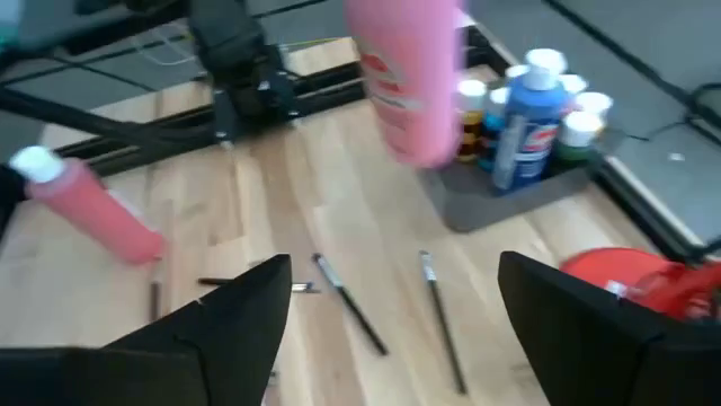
**Quick question, how long is the pink bottle at pixel 63,185, in cm?**
16.9cm or so.

**Is the pink bottle at pixel 63,185 small enough across to fit a 2cm opening? Yes or no?**
no

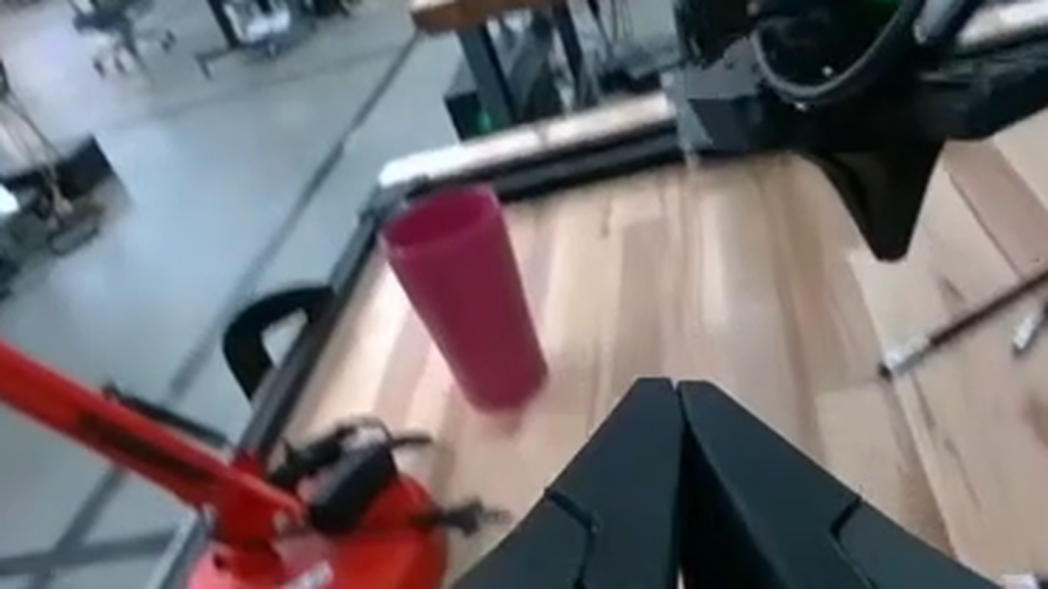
**Quick question, how long is the cup, in cm?**
14.3cm or so.

**Is the cup small enough across to fit a 9cm opening? Yes or no?**
yes

